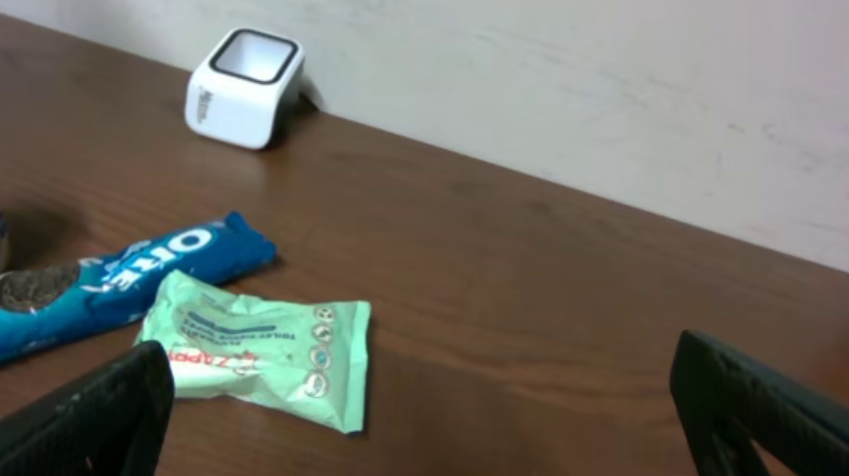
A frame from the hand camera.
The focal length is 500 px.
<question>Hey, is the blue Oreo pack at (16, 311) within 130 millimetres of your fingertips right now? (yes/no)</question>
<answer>no</answer>
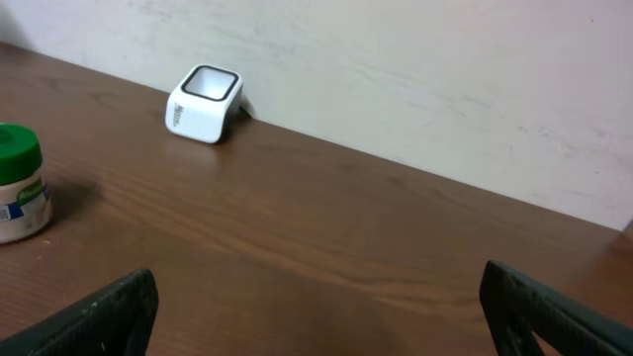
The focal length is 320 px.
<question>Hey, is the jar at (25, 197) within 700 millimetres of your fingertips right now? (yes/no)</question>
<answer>yes</answer>
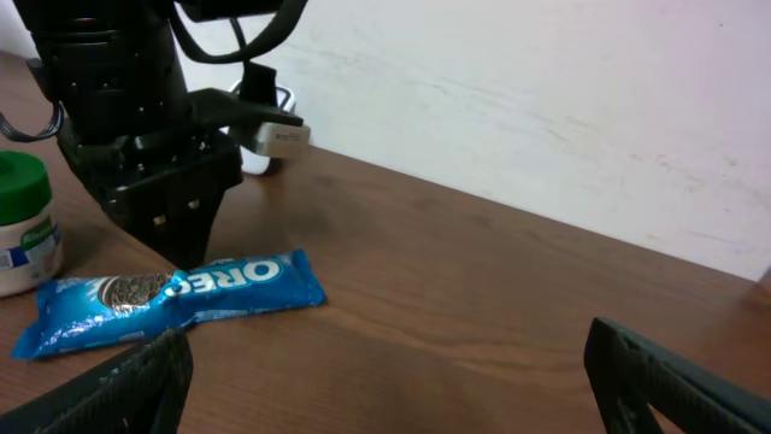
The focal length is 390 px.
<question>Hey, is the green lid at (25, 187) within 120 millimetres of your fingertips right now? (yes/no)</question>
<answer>no</answer>
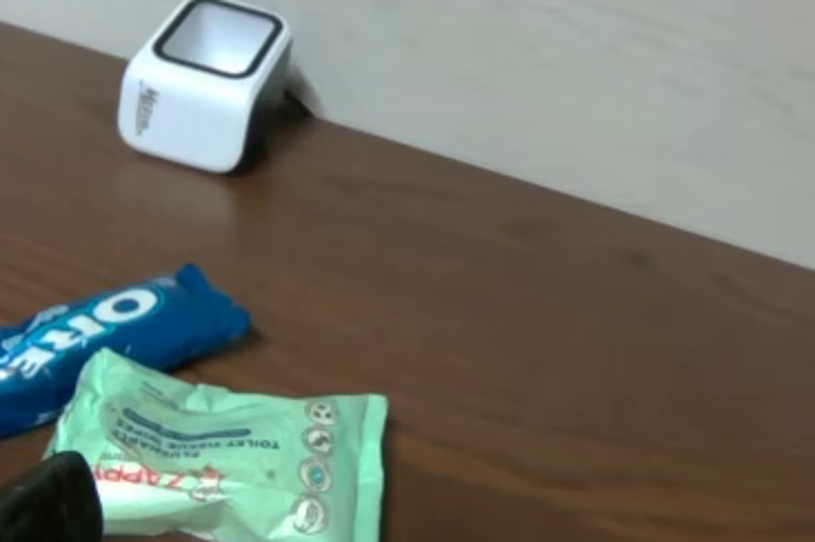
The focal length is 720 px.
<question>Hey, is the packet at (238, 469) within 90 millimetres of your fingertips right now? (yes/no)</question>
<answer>no</answer>
